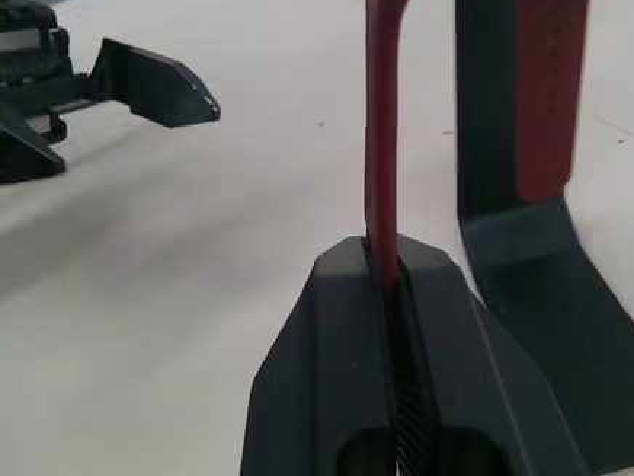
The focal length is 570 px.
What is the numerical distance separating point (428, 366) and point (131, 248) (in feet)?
0.896

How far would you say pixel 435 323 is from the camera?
69 millimetres

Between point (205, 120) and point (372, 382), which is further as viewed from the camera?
point (205, 120)

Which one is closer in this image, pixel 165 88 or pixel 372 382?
pixel 372 382

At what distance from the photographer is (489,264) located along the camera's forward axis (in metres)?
0.243

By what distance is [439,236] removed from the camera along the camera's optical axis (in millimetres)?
265

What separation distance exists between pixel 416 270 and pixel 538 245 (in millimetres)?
186

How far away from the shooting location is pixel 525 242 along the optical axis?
9.65 inches

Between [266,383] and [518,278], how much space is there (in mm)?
193

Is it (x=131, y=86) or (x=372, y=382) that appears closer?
(x=372, y=382)

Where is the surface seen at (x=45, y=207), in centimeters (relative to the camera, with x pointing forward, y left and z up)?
(35.5, 16.9, 1.9)

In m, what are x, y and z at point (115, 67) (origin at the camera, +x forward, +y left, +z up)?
(0.237, 0.085, 0.072)

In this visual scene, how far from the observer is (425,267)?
0.078 metres

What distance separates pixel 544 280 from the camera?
0.236m

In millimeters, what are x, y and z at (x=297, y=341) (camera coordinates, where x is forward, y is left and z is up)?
(69, 2, -12)

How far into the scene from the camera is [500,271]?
9.47 inches

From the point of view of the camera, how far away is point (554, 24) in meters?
0.153

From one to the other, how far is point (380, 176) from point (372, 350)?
23mm

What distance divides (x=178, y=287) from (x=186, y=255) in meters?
0.020

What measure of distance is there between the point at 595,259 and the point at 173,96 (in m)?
0.189

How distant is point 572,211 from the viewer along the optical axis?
26.1 centimetres
